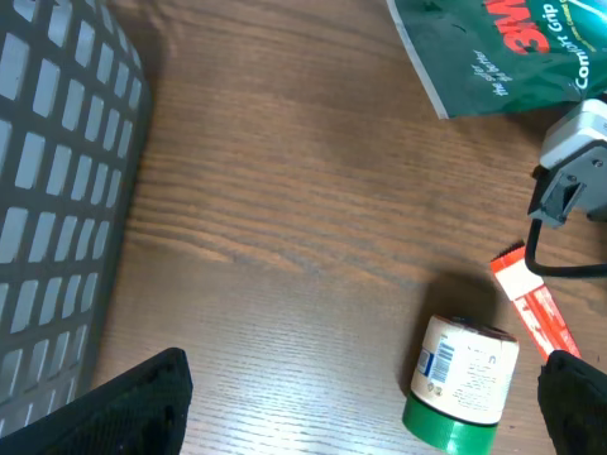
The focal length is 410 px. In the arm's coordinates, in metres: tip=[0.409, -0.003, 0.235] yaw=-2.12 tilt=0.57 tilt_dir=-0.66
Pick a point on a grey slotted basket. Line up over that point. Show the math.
Grey slotted basket: at (53, 99)
Where the gripper would land: (340, 300)
Offset right in the picture ~ -0.147 m
Offset up in the picture ~ 0.107 m
Picture right, in the arm's axes = (cos(yaw), sin(yaw)) = (cos(-2.12), sin(-2.12)) = (-0.522, -0.853)
Picture up, in the arm's axes = (-sin(yaw), cos(yaw)) = (0.853, -0.522)
Move = offset right * picture right + offset up * picture up = -0.147 * (-0.522, -0.853) + 0.107 * (0.853, -0.522) = (0.168, 0.070) m
Target = tip + move = (0.409, -0.003) + (0.168, 0.070) = (0.577, 0.067) m
Length of the move = sqrt(0.168**2 + 0.070**2) = 0.182 m
Lined up before moving (within 0.02 m)? 0.182 >= 0.02, so no
